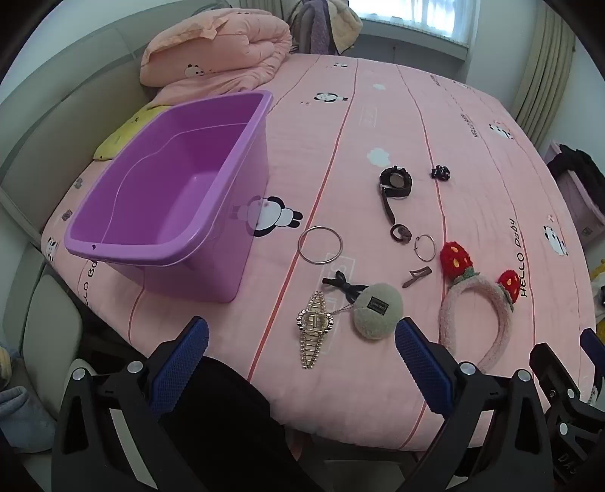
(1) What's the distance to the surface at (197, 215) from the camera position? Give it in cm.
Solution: The surface at (197, 215) lies at roughly 18.2 centimetres from the camera.
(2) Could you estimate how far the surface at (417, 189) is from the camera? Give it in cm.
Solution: The surface at (417, 189) sits 44.4 centimetres from the camera.
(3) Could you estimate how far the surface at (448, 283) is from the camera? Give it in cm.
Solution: The distance from the camera to the surface at (448, 283) is 32.9 centimetres.
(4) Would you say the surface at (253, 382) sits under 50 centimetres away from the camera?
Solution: yes
